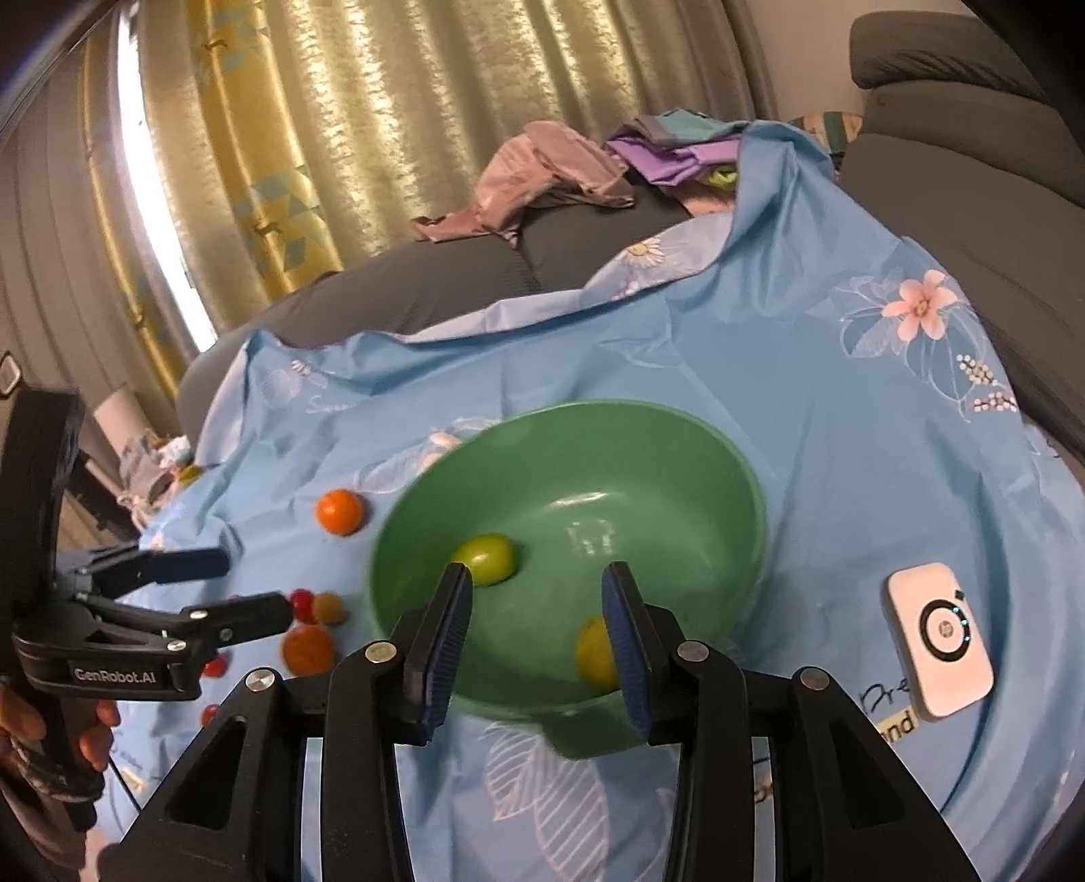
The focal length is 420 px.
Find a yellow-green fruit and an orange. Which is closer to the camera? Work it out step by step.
Yellow-green fruit: pixel (487, 555), depth ≈ 26.3 cm
Orange: pixel (340, 513), depth ≈ 34.8 cm
Depths: 26.3 < 34.8
Closer: yellow-green fruit
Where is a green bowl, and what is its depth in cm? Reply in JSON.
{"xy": [589, 485], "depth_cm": 29.5}
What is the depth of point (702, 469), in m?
0.232
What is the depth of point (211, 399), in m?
0.606
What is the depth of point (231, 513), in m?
0.444
